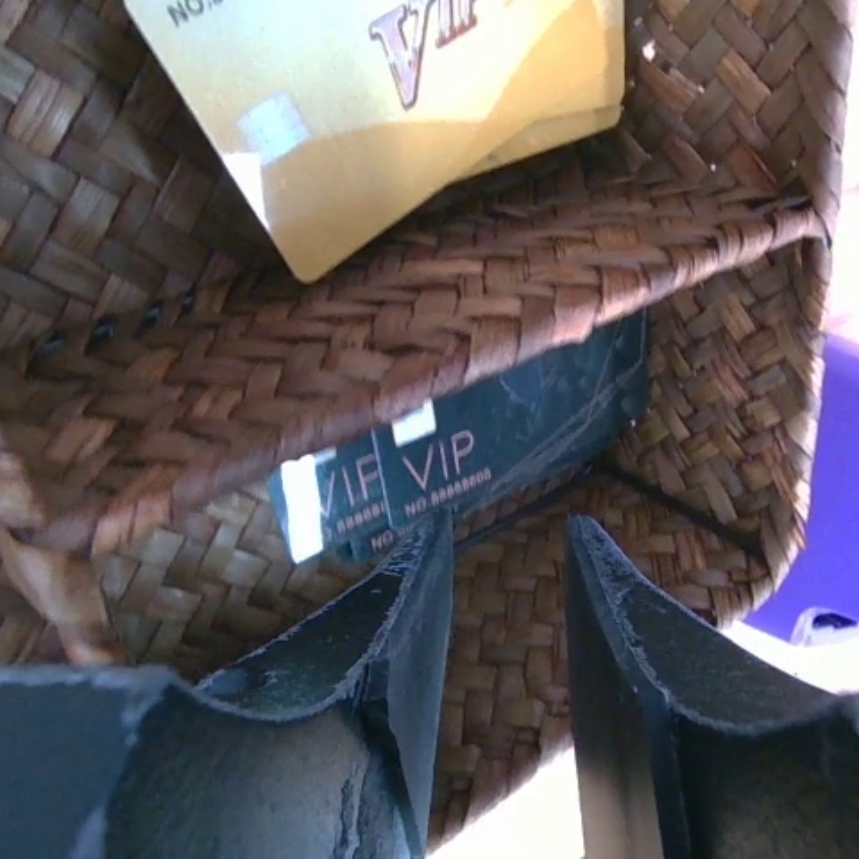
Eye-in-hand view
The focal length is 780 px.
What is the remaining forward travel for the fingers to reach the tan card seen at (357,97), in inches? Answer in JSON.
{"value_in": 2.1}

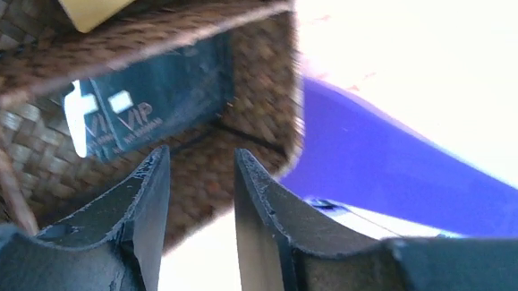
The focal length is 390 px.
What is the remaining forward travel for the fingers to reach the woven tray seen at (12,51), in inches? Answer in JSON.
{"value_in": 2.2}

